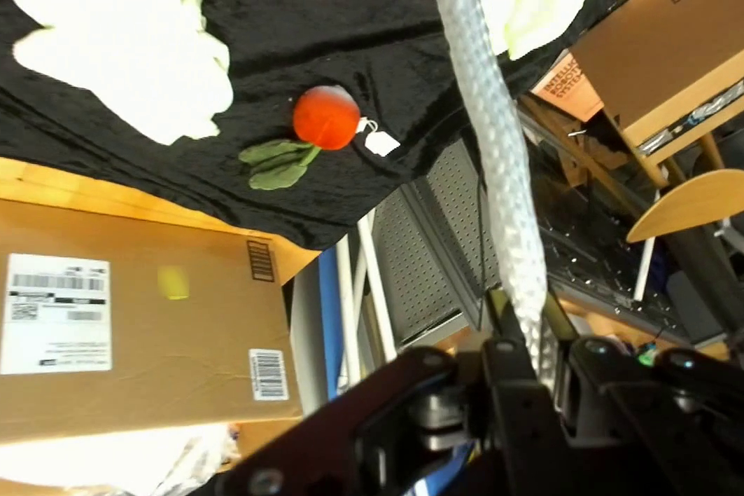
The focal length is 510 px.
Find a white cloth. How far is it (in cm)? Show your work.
Pixel: (132, 50)
Edges: (39, 72), (227, 72)
Size in pixels = 227 - 39 = 188 px
Physical size ≈ 17.9 cm
Distance = focal length * physical size / size in pixels = 510 * 17.9 / 188 = 48.6 cm
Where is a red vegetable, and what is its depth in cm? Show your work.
Pixel: (328, 113)
Edges: (293, 118), (360, 118)
Size in pixels = 360 - 293 = 67 px
Physical size ≈ 8.0 cm
Distance = focal length * physical size / size in pixels = 510 * 8.0 / 67 = 60.9 cm
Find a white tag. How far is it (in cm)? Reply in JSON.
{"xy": [57, 302], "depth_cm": 62.0}
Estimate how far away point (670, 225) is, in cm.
181.3
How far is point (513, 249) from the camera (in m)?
0.150
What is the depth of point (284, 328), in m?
0.808
